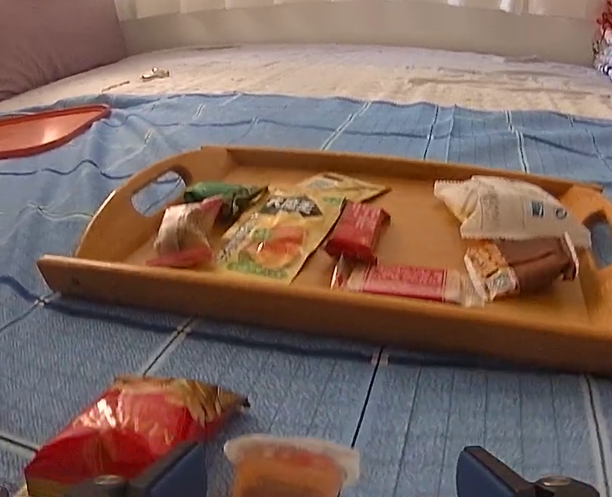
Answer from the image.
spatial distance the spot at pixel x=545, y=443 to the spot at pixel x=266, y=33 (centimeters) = 168.9
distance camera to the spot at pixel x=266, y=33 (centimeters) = 169.8
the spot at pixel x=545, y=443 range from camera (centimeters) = 21.4
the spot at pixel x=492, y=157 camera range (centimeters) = 57.0
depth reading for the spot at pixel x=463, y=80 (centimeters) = 105.7
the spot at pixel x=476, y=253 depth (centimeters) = 34.4
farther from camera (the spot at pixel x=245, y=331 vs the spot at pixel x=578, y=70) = spot at pixel x=578, y=70
